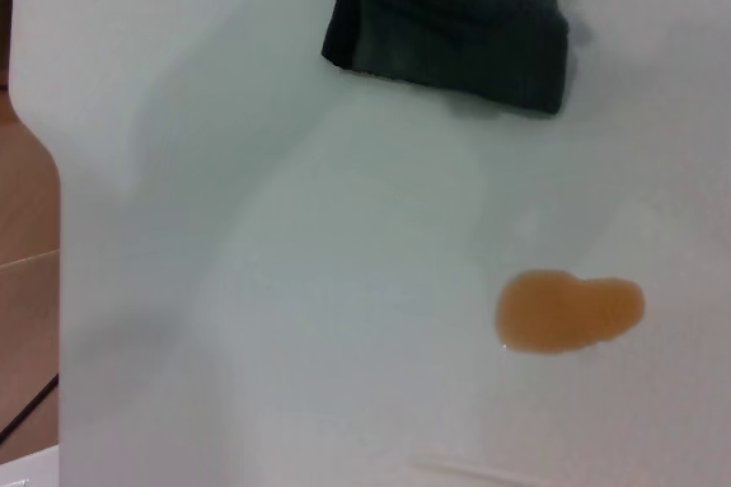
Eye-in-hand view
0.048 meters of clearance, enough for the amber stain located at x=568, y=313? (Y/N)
Y
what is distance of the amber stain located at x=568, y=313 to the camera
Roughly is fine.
about 28 centimeters
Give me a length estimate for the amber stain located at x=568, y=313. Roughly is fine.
about 5 centimeters
